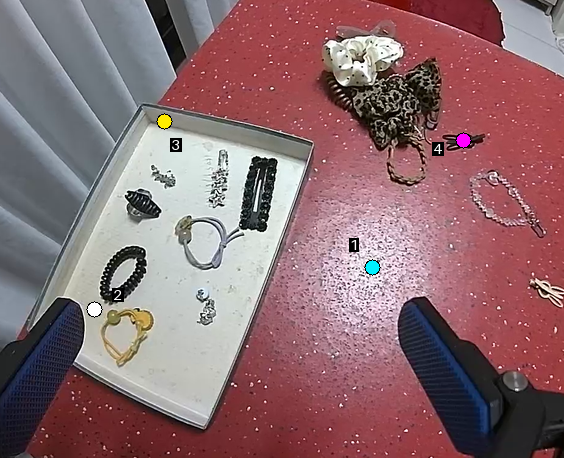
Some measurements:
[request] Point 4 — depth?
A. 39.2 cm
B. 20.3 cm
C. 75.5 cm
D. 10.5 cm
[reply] A
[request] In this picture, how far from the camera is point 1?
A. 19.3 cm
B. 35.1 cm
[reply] B
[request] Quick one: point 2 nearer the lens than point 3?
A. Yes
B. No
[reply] A
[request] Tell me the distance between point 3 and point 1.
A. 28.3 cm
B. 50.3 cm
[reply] A
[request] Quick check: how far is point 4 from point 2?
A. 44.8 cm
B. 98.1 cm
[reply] A
